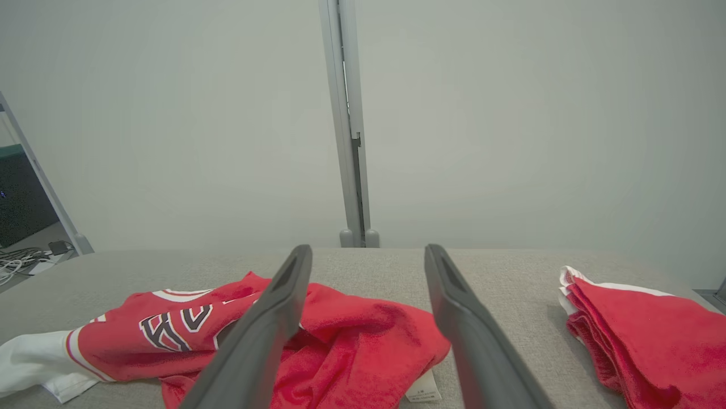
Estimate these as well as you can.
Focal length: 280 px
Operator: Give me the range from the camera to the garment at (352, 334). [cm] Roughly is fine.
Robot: Approximately 21 centimetres.
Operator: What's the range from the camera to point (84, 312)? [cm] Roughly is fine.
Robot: Approximately 36 centimetres.
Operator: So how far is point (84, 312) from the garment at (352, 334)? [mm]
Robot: Close to 393 millimetres.
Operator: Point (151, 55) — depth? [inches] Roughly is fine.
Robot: About 26 inches from the camera.
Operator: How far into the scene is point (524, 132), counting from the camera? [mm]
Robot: Maybe 617 millimetres.
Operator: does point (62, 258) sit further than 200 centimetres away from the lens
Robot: no
